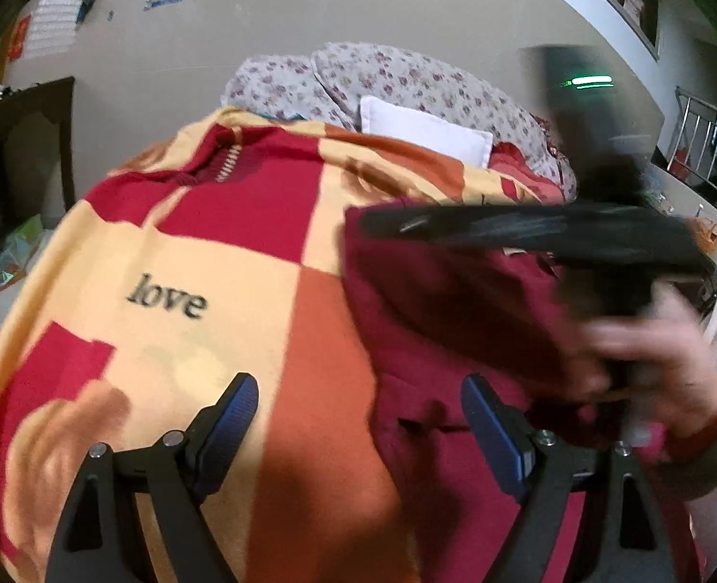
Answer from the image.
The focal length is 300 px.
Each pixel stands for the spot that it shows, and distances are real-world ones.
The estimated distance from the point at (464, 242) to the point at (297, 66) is 0.866 meters.
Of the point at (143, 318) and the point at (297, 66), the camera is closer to the point at (143, 318).
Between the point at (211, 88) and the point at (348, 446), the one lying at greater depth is the point at (211, 88).
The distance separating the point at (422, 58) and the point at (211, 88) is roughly 0.773 meters.
